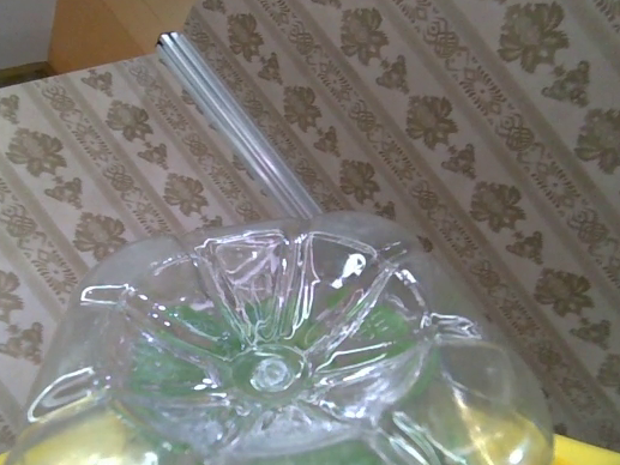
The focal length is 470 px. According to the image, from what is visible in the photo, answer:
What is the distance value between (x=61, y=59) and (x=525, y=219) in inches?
87.92

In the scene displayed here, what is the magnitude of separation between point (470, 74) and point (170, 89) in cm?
45.6

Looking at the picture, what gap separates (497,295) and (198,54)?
584 millimetres

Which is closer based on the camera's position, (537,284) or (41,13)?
(537,284)

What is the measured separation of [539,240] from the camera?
1.888ft

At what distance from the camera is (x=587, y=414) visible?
637mm

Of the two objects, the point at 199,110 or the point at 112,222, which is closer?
the point at 112,222

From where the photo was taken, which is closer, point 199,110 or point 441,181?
point 441,181

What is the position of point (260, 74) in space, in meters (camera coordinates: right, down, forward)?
(-0.074, -0.236, 0.707)

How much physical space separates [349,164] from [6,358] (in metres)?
0.489

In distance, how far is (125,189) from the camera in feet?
2.037

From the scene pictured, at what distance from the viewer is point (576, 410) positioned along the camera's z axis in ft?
2.115

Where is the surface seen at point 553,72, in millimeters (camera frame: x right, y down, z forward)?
(251, -165, 495)

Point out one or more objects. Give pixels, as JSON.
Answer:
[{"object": "clear bottle", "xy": [265, 373]}]

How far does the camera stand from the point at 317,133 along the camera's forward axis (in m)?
0.695

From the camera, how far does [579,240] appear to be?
0.548m

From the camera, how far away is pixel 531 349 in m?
0.644

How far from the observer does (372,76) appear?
609 millimetres
